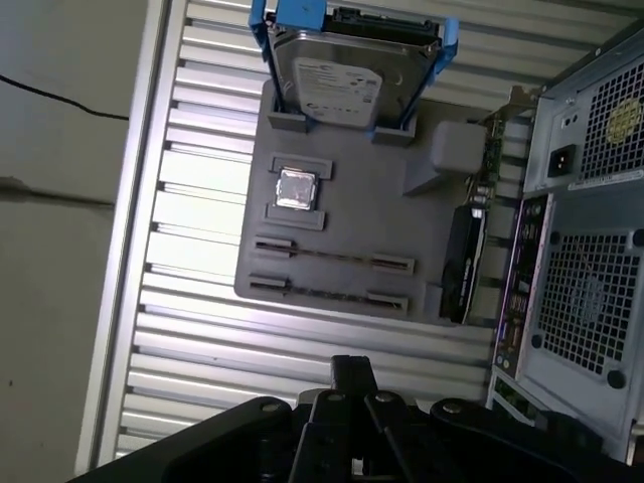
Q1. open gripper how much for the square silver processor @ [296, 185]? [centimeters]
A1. I'd put it at 3.6 centimeters.

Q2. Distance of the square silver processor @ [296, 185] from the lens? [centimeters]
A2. Looks like 35.8 centimeters.

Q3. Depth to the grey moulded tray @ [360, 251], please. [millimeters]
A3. The camera is 370 millimeters from the grey moulded tray @ [360, 251].

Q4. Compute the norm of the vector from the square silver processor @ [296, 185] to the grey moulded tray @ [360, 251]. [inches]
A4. Around 3.3 inches, point to point.

